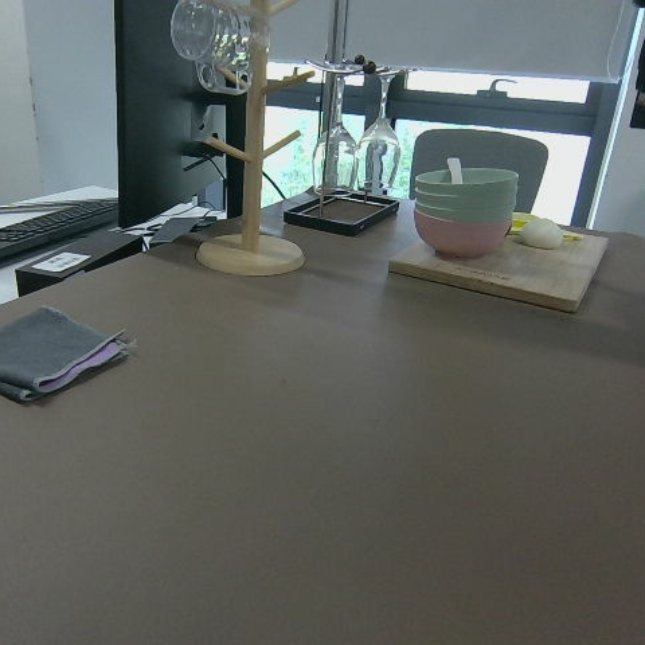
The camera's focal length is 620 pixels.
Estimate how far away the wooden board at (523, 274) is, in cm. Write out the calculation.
Real size ~ 23.6 cm
Edges: (418, 276), (594, 273)
Apparent size = sqrt((594 - 418)**2 + (276 - 273)**2) = 176 px
Depth = focal length * real size / apparent size = 620 * 23.6 / 176 = 83.1 cm
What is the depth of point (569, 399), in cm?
55.7
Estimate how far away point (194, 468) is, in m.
0.445
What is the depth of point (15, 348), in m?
0.569
